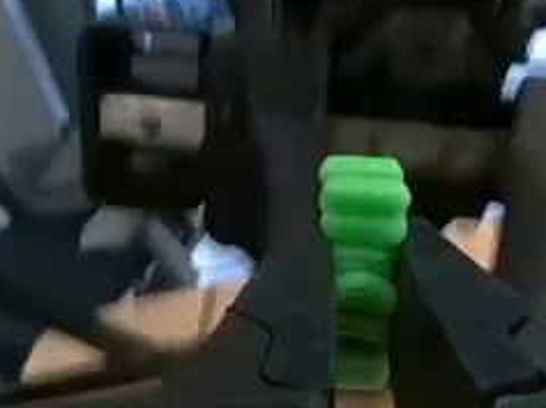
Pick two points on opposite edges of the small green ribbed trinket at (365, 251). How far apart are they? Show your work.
Real span ≈ 3.1 cm
Endpoints: (365, 155), (365, 390)
Span in the image = 390 - 155 = 235 px
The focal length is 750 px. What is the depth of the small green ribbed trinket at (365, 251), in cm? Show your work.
Depth = focal length × real span / span in the image = 750 × 3.1 / 235 = 9.9 cm
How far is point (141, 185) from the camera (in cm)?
21.9
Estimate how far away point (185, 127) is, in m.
0.213
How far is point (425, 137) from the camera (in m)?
0.205
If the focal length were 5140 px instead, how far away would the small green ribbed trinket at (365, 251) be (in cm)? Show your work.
Depth = focal length × real span / span in the image = 5140 × 3.1 / 235 = 67.8 cm
